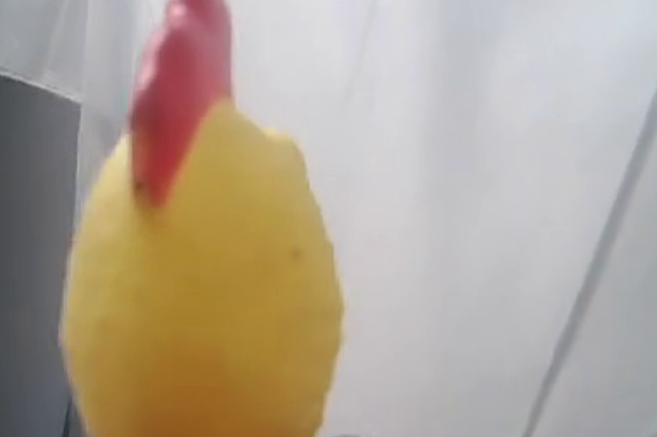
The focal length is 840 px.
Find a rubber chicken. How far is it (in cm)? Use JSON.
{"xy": [202, 313], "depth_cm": 8.7}
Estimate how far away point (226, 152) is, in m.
0.09
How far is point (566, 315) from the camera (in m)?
0.38
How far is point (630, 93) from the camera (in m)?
0.37
